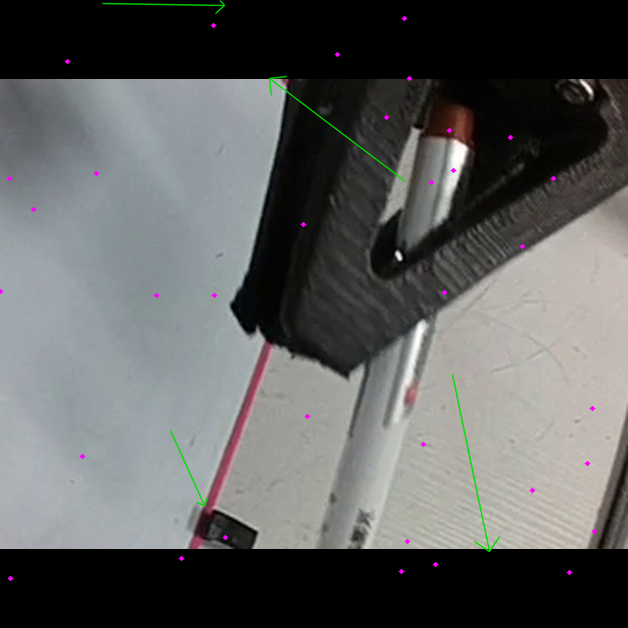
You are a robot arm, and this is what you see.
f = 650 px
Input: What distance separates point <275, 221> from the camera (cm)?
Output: 10.7 cm
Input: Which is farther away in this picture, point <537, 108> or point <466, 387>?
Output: point <466, 387>
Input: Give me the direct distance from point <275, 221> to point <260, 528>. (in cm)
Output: 24.9 cm
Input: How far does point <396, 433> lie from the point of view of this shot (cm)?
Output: 11.1 cm
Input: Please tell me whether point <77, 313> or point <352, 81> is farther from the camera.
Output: point <77, 313>
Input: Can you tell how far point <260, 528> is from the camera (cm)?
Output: 32.1 cm
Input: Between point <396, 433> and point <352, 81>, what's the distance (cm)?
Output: 5.9 cm
